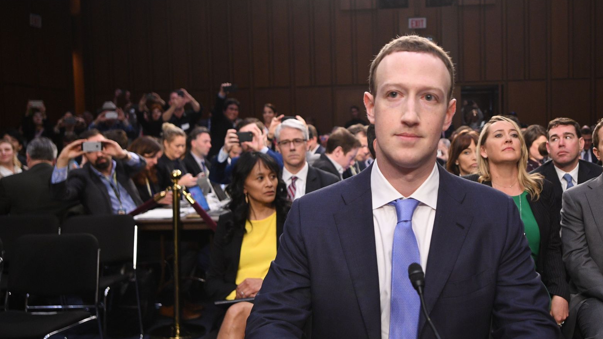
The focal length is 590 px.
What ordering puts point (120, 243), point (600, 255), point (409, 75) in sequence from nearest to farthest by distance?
1. point (409, 75)
2. point (600, 255)
3. point (120, 243)

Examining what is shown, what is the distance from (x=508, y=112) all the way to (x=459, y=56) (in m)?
1.57

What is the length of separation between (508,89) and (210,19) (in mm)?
6642

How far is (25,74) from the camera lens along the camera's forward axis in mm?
12585

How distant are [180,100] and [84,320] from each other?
17.2 feet

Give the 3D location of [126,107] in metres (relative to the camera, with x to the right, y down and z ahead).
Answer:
(-2.92, -1.05, 10.50)

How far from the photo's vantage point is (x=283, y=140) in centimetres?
438

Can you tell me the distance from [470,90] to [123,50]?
302 inches

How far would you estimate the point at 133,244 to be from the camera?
4383 mm

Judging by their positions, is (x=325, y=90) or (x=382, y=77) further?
(x=325, y=90)

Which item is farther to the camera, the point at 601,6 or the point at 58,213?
the point at 601,6

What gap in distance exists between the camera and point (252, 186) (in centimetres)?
315

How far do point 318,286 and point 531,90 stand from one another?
39.0 ft

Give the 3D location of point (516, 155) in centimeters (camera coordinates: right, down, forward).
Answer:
(110, -7, 291)

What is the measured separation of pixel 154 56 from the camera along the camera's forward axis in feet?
44.4

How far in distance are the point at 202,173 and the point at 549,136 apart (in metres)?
3.17

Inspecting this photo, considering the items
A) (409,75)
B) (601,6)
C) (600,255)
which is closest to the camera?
(409,75)

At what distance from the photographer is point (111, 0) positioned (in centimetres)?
1362

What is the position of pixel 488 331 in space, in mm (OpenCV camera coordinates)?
(424, 370, 1302)

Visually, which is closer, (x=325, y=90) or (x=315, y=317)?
(x=315, y=317)

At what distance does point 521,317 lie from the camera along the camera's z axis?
1.23m

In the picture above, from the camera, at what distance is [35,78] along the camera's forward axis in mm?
12835

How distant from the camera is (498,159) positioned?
295 cm
